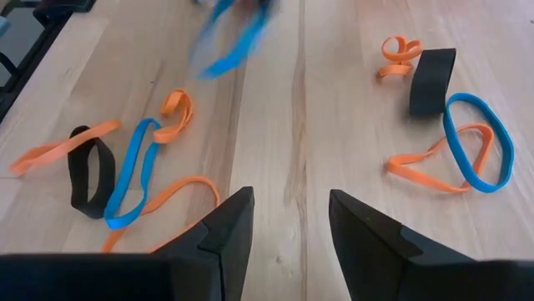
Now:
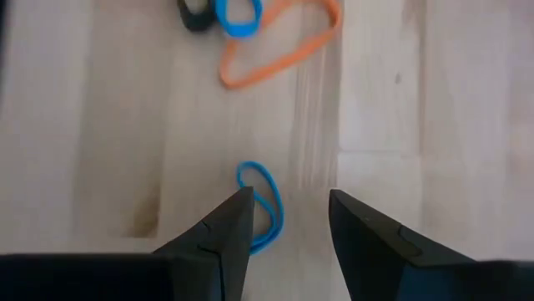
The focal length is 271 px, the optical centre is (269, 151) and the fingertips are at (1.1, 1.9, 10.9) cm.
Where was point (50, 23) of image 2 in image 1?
out of view
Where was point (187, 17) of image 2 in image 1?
[80, 204]
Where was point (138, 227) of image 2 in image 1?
out of view
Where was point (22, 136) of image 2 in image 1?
out of view
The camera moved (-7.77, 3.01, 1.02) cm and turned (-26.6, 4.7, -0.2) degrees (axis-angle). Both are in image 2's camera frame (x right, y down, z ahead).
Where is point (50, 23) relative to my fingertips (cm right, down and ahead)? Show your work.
Match in image 1: out of view, so can't triangulate
Depth by eye ≈ 14.8 cm
Right of the camera ≈ -12.1 cm
Down from the camera ≈ -7.1 cm
Offset = (right, down, depth) − fingertips = (-12.1, -7.1, 14.8) − (1.1, 1.9, 10.9) = (-13.2, -9.0, 3.9) cm
Would closing now pinch that exact spot? no
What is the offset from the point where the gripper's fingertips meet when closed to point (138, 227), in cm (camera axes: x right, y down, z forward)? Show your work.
Match in image 1: out of view, so can't triangulate
Depth by eye ≈ 14.1 cm
Right of the camera = (x − centre x) × depth ÷ focal length = (138 − 269) × 14.1 ÷ 271 = -6.8 cm
Down from the camera = (y − centre y) × depth ÷ focal length = (227 − 151) × 14.1 ÷ 271 = 4.0 cm
Offset = (right, down, depth) − fingertips = (-6.8, 4.0, 14.1) − (1.1, 1.9, 10.9) = (-7.9, 2.1, 3.2) cm
Would closing now pinch that exact spot? no
